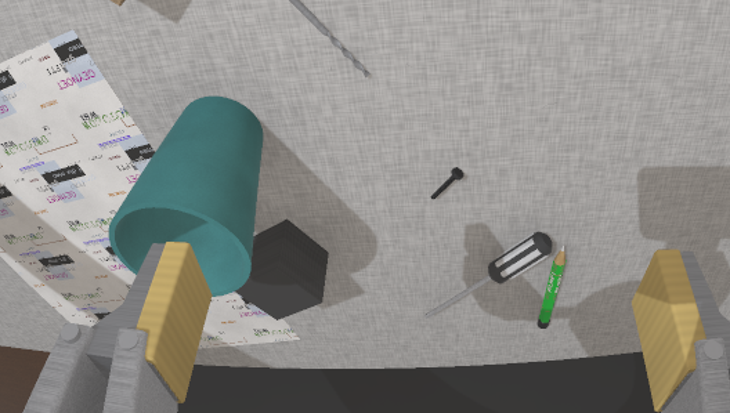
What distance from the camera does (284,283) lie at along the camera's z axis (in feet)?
1.15

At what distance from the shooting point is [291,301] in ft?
1.19

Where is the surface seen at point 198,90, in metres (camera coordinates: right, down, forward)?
(-0.087, -0.059, 0.299)

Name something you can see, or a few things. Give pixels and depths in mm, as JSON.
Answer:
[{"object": "bolt", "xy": [455, 176], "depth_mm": 322}, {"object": "cube", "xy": [285, 271], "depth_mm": 346}, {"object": "cup", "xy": [201, 185], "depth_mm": 249}, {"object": "screwdriver", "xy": [509, 264], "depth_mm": 365}, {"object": "pencil", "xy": [552, 289], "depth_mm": 392}]

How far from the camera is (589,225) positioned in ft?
1.17

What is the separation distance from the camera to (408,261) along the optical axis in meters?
0.39

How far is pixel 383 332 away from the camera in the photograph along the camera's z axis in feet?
1.50

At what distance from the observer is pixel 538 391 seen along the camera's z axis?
27.99 inches

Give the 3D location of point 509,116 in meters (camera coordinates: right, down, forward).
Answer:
(0.074, -0.046, 0.298)

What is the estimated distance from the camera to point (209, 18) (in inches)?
10.51

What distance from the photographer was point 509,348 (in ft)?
1.54
